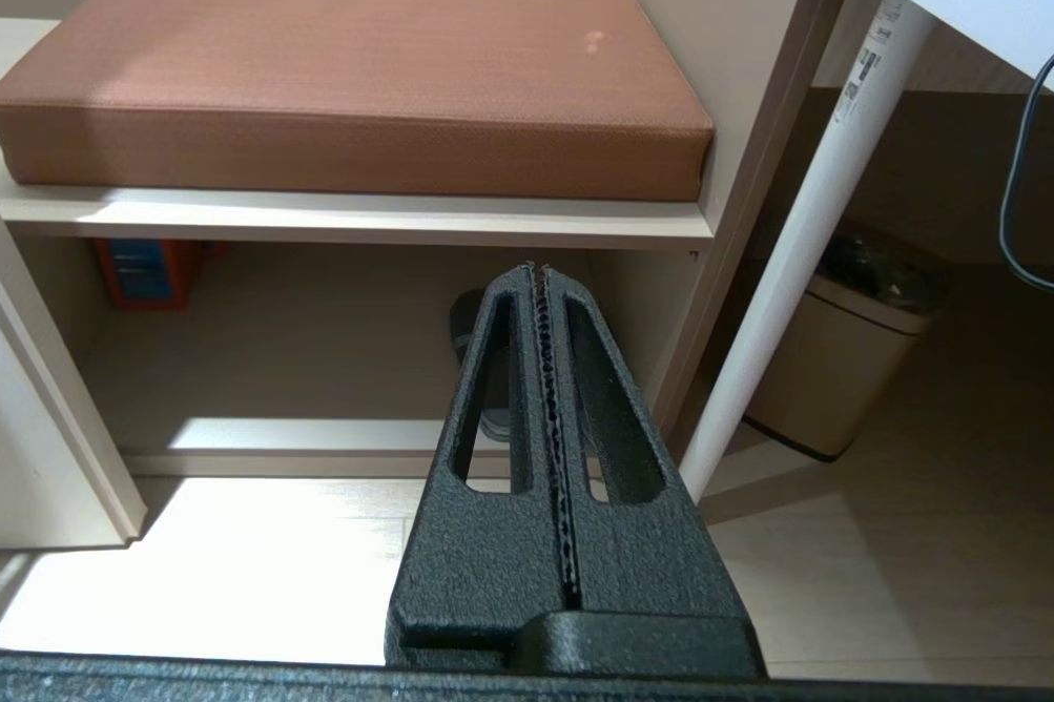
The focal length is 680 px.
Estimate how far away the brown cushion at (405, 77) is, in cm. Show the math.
Actual span ≈ 65.9 cm
Edges: (14, 68), (687, 85)
Apparent span = √((687 − 14)² + (85 − 68)²) = 673 px
Depth = focal length × actual span ÷ apparent span = 680 × 65.9 ÷ 673 = 66.6 cm
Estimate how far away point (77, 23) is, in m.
0.714
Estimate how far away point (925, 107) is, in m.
1.117
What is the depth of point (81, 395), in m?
0.712
